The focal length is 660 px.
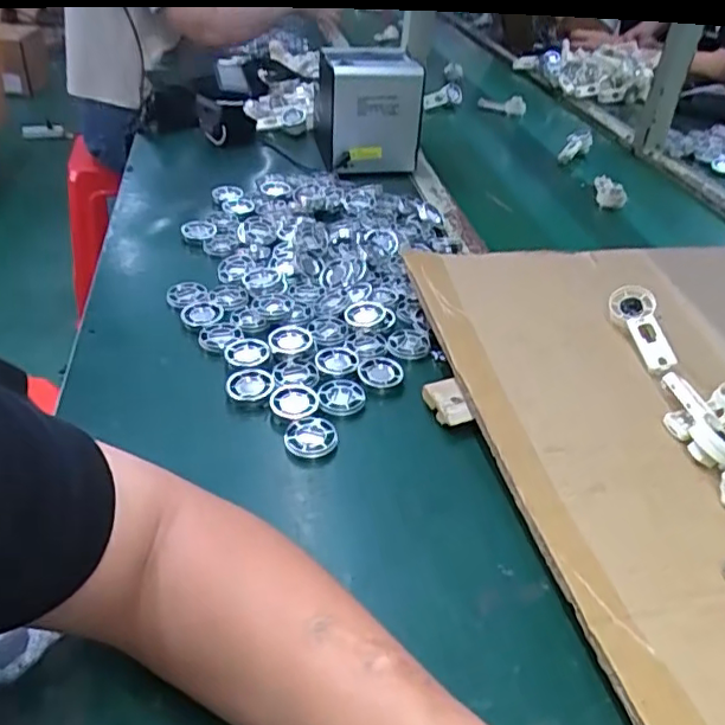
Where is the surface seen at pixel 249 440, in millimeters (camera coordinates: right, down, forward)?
(-91, 62, 529)

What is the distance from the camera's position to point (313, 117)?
1153 mm

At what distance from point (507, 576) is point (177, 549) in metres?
0.22

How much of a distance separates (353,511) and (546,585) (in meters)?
0.14

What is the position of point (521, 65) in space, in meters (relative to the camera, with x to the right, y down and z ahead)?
(0.426, -0.794, 1.770)

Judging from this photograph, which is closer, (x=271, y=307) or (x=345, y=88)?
(x=271, y=307)

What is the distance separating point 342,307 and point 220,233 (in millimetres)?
217

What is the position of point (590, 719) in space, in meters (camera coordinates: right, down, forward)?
(0.122, 0.191, 0.353)

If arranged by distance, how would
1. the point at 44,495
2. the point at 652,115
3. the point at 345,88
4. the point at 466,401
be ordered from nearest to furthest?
1. the point at 44,495
2. the point at 466,401
3. the point at 345,88
4. the point at 652,115

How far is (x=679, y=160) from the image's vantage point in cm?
117.1

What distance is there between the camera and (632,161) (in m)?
1.22

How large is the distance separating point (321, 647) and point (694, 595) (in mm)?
257

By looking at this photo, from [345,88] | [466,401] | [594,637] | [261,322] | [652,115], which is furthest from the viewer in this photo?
[652,115]

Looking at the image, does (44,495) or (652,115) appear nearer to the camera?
(44,495)

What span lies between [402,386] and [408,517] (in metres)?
0.14

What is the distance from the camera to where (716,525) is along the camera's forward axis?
453mm

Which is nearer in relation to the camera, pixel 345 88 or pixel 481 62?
pixel 345 88

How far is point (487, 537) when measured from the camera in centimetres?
44.3

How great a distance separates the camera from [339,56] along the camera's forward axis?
0.97 m

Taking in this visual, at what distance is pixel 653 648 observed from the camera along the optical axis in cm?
37.1

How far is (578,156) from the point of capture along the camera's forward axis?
1195 mm

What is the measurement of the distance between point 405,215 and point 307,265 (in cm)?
18.6

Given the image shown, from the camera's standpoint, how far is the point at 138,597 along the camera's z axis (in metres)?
0.30
